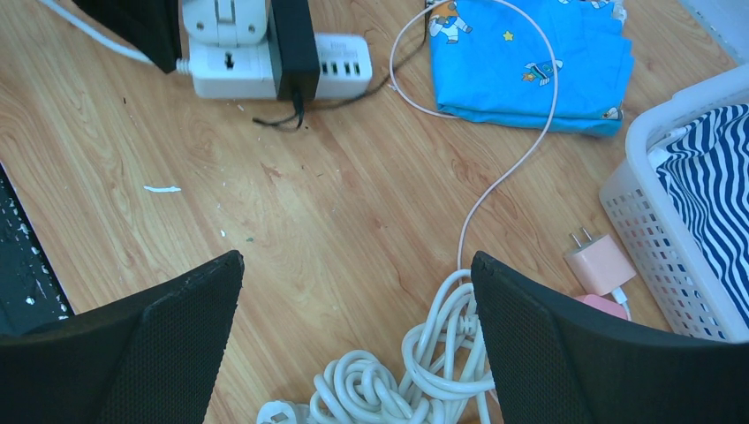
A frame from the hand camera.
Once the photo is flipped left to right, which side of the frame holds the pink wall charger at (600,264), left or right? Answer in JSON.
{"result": "left"}

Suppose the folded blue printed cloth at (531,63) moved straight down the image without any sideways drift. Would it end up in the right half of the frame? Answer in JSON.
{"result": "yes"}

